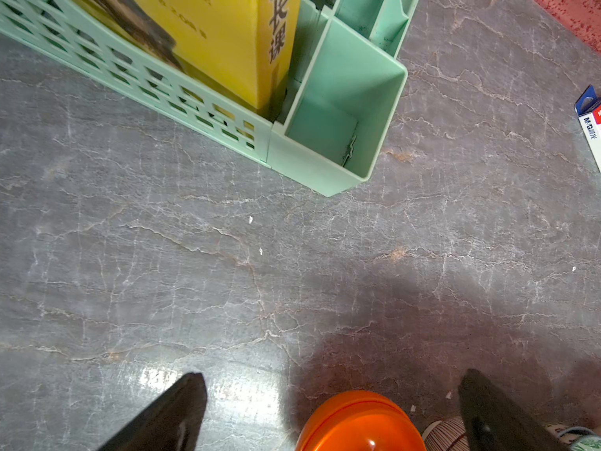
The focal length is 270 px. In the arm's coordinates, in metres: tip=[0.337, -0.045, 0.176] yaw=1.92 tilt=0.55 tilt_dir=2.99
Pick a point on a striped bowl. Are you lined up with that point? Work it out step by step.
Striped bowl: pixel (444, 442)
Going straight down, the gripper lands at: (282, 292)
Error right in the image ≈ 0.143 m
Error up in the image ≈ -0.129 m
Image right, in the arm's axes = (cos(yaw), sin(yaw)) = (cos(1.92), sin(1.92)) = (-0.342, 0.940)
Image up, in the arm's axes = (-sin(yaw), cos(yaw)) = (-0.940, -0.342)
Move = error right · image right + error up · image up = 0.143 · (-0.342, 0.940) + (-0.129) · (-0.940, -0.342) = (0.072, 0.179) m
Target = tip + move = (0.337, -0.045) + (0.072, 0.179) = (0.409, 0.134) m
Distance to move = √(0.072² + 0.179²) = 0.193 m
Lined up (within 0.02 m)? 0.193 ≥ 0.02, so no
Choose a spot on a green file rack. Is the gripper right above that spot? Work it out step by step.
Green file rack: pixel (336, 122)
Going straight down, the gripper lands at: (282, 292)
Error right in the image ≈ 0.051 m
Error up in the image ≈ 0.156 m
Image right, in the arm's axes = (cos(yaw), sin(yaw)) = (cos(1.92), sin(1.92)) = (-0.342, 0.940)
Image up, in the arm's axes = (-sin(yaw), cos(yaw)) = (-0.940, -0.342)
Move = error right · image right + error up · image up = 0.051 · (-0.342, 0.940) + 0.156 · (-0.940, -0.342) = (-0.164, -0.005) m
Target = tip + move = (0.337, -0.045) + (-0.164, -0.005) = (0.173, -0.050) m
Distance to move = √((-0.164)² + (-0.005)²) = 0.164 m
Lined up (within 0.02 m)? 0.164 ≥ 0.02, so no
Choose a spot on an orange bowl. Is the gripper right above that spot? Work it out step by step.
Orange bowl: pixel (360, 432)
Going straight down, the gripper lands at: (282, 292)
Error right in the image ≈ 0.054 m
Error up in the image ≈ -0.094 m
Image right, in the arm's axes = (cos(yaw), sin(yaw)) = (cos(1.92), sin(1.92)) = (-0.342, 0.940)
Image up, in the arm's axes = (-sin(yaw), cos(yaw)) = (-0.940, -0.342)
Move = error right · image right + error up · image up = 0.054 · (-0.342, 0.940) + (-0.094) · (-0.940, -0.342) = (0.070, 0.083) m
Target = tip + move = (0.337, -0.045) + (0.070, 0.083) = (0.407, 0.038) m
Distance to move = √(0.070² + 0.083²) = 0.109 m
Lined up (within 0.02 m)? 0.109 ≥ 0.02, so no
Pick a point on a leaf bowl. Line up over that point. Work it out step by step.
Leaf bowl: pixel (589, 448)
Going straight down, the gripper lands at: (282, 292)
Error right in the image ≈ 0.344 m
Error up in the image ≈ -0.178 m
Image right, in the arm's axes = (cos(yaw), sin(yaw)) = (cos(1.92), sin(1.92)) = (-0.342, 0.940)
Image up, in the arm's axes = (-sin(yaw), cos(yaw)) = (-0.940, -0.342)
Move = error right · image right + error up · image up = 0.344 · (-0.342, 0.940) + (-0.178) · (-0.940, -0.342) = (0.050, 0.384) m
Target = tip + move = (0.337, -0.045) + (0.050, 0.384) = (0.387, 0.339) m
Distance to move = √(0.050² + 0.384²) = 0.387 m
Lined up before moving (within 0.02 m)? 0.387 ≥ 0.02, so no
